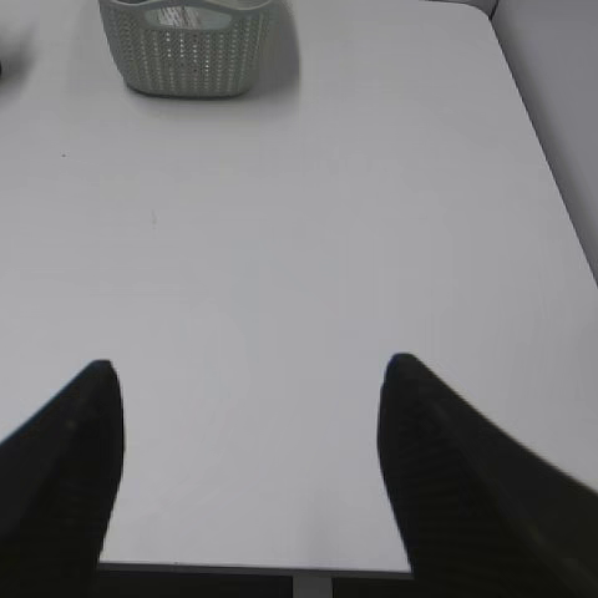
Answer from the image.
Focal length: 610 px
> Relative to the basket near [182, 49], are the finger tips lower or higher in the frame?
lower
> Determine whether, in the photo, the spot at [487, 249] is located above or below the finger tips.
above
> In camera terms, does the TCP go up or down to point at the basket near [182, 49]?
up
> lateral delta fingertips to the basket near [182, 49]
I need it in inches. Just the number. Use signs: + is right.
-2.0
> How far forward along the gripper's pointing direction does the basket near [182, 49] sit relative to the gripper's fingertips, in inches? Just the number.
16.8
